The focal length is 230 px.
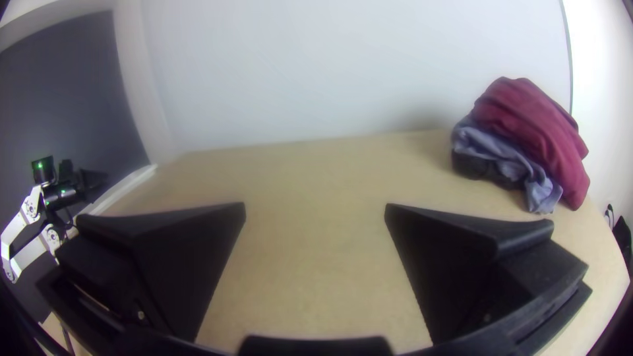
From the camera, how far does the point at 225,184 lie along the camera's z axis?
1.669 ft

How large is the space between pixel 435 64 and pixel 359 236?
20.50 inches

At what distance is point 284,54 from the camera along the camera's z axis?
0.686 metres

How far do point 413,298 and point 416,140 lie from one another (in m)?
0.374

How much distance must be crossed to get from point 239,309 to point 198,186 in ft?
1.365

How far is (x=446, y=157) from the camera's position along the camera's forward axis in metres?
0.374

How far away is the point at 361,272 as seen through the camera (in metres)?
0.213

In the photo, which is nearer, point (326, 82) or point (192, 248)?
point (192, 248)

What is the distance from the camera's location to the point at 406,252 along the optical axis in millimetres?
82

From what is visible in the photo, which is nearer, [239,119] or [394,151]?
[394,151]

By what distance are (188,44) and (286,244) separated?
0.951m

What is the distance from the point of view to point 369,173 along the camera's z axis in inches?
15.78

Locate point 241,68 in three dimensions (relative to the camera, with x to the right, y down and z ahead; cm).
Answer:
(-28.1, -30.4, 76.6)

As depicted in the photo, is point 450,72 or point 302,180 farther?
point 450,72

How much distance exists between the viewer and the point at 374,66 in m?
0.606

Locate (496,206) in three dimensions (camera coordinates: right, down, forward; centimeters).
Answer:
(23.8, 7.4, 22.4)

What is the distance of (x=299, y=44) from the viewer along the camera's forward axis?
65.2 centimetres
